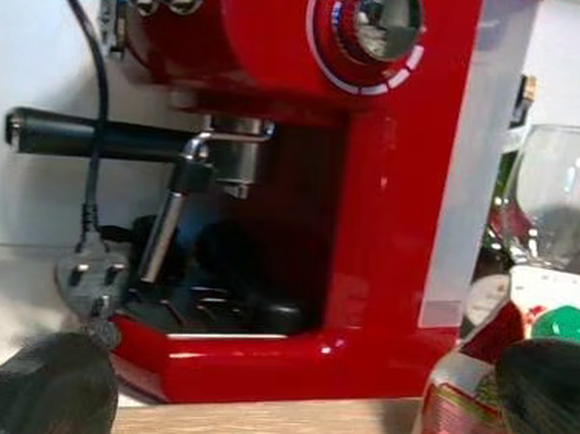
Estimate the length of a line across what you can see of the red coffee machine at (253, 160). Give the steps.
Real size ~ 25.7 cm
Edge pixels: (99, 121), (484, 220)
Size in the image = sqrt((484 - 99)**2 + (220 - 121)**2) = 398 px
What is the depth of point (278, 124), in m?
0.43
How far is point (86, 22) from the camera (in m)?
0.38
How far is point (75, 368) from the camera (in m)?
0.09
